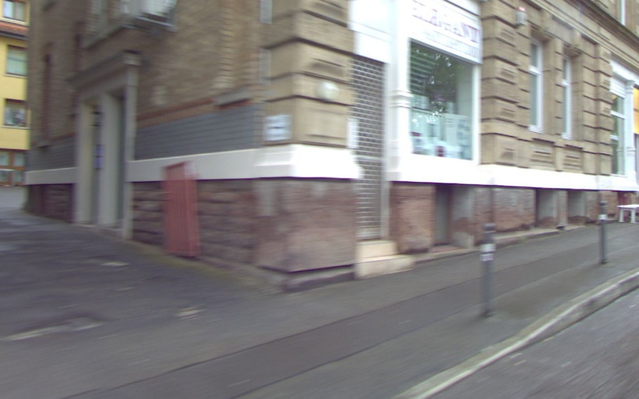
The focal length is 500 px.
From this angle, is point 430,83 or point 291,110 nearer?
point 291,110

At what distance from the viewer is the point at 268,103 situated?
6.05 meters

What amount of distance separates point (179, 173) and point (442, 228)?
432 centimetres

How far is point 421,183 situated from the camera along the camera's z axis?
7.32m

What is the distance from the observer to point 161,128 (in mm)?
8323

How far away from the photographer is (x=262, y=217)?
19.9 ft

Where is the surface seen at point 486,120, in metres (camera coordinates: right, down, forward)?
(2.96, -1.35, 8.69)

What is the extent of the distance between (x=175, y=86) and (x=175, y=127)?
631 millimetres

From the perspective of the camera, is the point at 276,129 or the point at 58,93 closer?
the point at 276,129

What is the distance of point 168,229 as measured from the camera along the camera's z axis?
7844mm

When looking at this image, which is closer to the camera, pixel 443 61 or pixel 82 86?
pixel 443 61

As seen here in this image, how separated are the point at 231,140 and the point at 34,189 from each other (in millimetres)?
9895

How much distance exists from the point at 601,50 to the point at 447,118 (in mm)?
6279

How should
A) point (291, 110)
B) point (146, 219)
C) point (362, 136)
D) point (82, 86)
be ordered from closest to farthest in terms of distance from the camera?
point (291, 110), point (362, 136), point (146, 219), point (82, 86)

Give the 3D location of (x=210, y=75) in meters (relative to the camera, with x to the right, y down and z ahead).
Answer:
(-1.53, -1.70, 7.17)

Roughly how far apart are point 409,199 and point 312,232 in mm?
1915

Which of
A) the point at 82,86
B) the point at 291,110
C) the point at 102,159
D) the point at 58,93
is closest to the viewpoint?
the point at 291,110

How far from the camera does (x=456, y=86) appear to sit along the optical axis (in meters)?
9.49

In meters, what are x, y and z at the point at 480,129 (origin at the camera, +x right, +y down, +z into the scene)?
(2.87, -1.20, 8.75)

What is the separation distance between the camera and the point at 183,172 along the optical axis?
7436 millimetres

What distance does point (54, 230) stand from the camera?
10.5 metres

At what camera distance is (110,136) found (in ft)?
33.6

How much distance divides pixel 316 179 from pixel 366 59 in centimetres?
257
